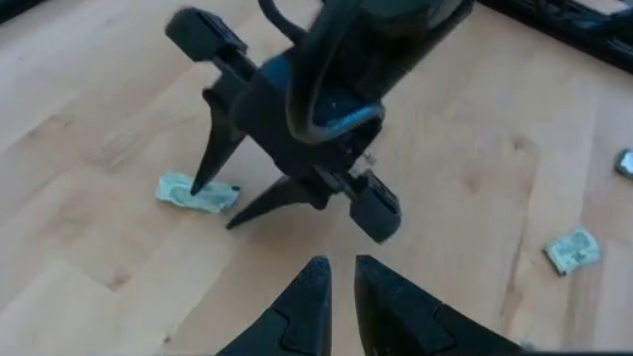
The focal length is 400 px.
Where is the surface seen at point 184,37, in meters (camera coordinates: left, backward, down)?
(0.075, -0.226, -0.080)

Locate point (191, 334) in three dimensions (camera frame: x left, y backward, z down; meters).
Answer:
(0.078, -0.238, 0.097)

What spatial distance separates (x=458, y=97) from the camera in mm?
424

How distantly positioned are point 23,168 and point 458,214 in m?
0.338

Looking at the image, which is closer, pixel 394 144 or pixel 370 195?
pixel 370 195

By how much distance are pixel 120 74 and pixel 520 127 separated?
1.287ft

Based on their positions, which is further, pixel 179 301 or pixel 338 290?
pixel 338 290

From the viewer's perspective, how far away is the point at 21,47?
34.6 centimetres

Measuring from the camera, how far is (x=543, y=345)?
280mm

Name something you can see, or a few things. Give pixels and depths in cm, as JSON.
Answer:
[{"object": "sachet", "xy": [198, 195], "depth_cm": 29.3}]

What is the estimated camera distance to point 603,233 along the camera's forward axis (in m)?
0.355

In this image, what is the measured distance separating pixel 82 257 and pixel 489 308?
0.286 meters

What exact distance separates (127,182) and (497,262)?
0.292 meters

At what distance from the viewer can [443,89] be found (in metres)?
0.426

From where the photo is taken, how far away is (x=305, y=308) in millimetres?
72

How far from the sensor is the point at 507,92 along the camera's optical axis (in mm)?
446

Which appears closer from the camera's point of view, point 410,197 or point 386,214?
point 386,214

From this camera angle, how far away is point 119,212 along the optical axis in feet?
0.901
